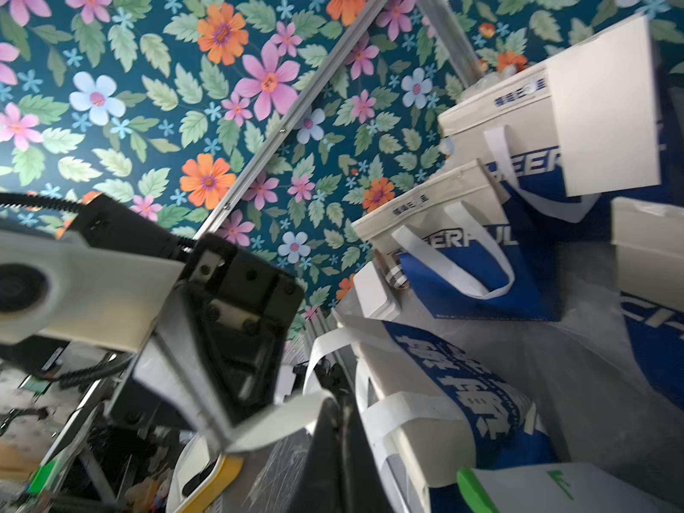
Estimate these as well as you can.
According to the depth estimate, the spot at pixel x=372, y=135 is 75.6cm from the camera.
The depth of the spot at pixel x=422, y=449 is 21.9cm.
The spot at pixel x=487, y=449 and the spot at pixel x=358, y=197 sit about 63.4cm from each other.
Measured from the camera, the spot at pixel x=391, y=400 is 24.3cm away.
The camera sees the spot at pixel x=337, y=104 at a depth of 69.8cm.
